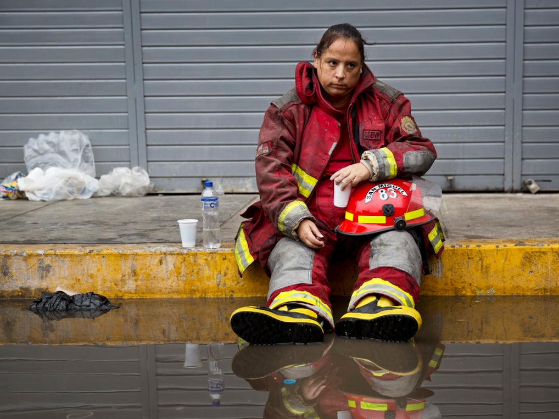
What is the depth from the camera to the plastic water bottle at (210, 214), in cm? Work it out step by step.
Edges: (209, 180), (212, 248)
True size across the view ≈ 39.8 cm
Size in pixels = √((212 - 209)² + (248 - 180)²) = 68 px
Focal length ≈ 800 px
Distance = focal length × true size / size in pixels = 800 × 39.8 / 68 = 468.2 cm
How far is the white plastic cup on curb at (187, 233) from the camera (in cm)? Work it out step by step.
Edges: (187, 218), (187, 247)
True size across the view ≈ 16.8 cm
Size in pixels = 247 - 218 = 29 px
Distance = focal length × true size / size in pixels = 800 × 16.8 / 29 = 463.4 cm
